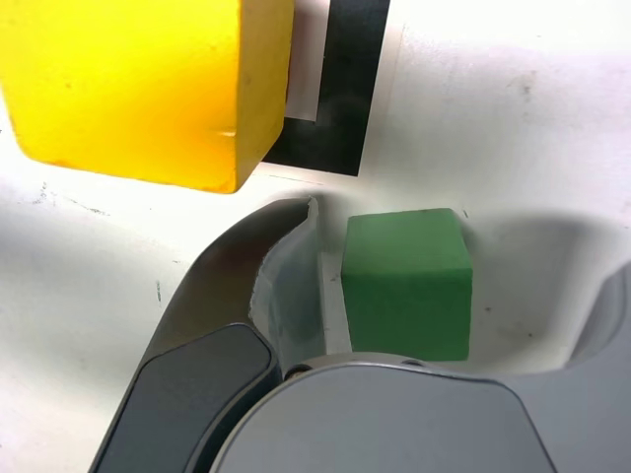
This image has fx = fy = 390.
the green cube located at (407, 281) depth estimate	115 millimeters.
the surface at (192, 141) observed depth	62 millimeters.
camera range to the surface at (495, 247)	153 millimeters.
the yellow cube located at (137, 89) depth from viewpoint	59 millimeters.
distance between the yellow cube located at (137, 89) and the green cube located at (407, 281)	87 millimeters.
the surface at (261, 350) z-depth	70 millimeters.
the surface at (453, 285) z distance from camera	115 millimeters.
